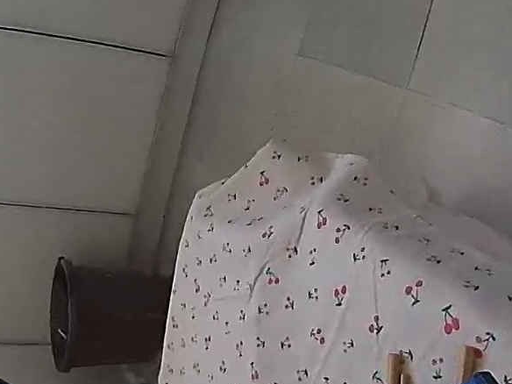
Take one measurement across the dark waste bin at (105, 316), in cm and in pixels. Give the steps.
True size ≈ 21.4 cm
Edges: (98, 364), (114, 270)
Size in pixels = √((114 - 98)² + (364 - 270)²) = 95 px
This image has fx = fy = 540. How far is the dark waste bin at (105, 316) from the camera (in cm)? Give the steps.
Depth = focal length · true size / size in pixels = 540 · 21.4 / 95 = 121.6 cm
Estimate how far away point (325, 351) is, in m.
0.407
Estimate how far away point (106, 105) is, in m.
1.204
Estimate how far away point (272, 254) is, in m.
0.475
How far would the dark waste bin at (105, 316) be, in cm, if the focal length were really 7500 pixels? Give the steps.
Depth = focal length · true size / size in pixels = 7500 · 21.4 / 95 = 1689.5 cm
